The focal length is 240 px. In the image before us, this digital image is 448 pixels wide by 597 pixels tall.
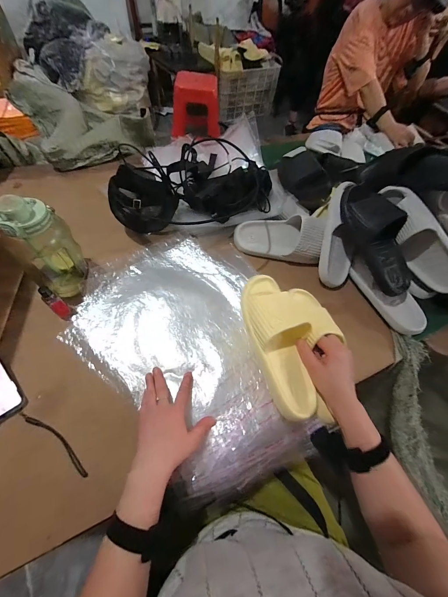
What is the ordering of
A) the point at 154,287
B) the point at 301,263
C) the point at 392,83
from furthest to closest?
the point at 392,83
the point at 301,263
the point at 154,287

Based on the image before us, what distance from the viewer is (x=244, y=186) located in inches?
27.17

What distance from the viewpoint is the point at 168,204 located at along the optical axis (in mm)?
670

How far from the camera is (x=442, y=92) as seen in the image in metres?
1.593

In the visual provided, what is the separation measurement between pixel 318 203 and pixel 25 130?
1.965 meters

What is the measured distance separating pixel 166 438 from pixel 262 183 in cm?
65.2

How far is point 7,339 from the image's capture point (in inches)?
19.34

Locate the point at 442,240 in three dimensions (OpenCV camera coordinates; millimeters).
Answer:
(499, -132, 560)

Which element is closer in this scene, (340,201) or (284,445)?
(284,445)

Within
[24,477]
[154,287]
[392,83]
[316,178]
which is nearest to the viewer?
[24,477]

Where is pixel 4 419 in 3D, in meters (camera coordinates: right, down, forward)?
(-0.375, 0.206, 0.418)

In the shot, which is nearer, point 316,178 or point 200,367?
point 200,367

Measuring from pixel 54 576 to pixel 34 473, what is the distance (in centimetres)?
78.5

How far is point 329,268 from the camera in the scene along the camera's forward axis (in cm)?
63.1

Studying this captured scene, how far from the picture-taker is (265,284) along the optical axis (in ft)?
1.588

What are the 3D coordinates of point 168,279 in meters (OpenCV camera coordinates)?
(-0.131, -0.045, 0.583)

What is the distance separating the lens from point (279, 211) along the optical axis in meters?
0.699

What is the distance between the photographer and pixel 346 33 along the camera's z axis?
1185 millimetres

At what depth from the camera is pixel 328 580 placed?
0.228 metres

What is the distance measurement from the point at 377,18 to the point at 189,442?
1780mm

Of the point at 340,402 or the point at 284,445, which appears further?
the point at 284,445

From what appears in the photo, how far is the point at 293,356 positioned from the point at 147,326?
30.3 cm

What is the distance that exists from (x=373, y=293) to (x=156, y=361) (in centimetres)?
55.1
